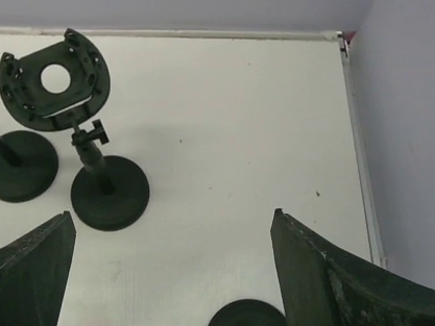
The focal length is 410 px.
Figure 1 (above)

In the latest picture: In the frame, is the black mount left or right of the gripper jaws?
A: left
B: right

A: left

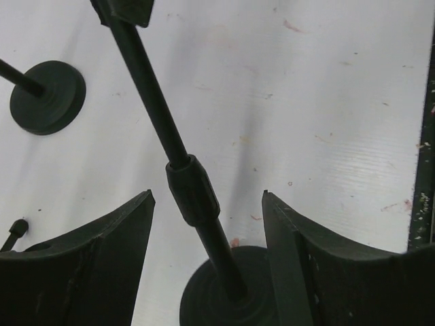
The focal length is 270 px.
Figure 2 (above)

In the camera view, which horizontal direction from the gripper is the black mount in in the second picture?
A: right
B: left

B: left

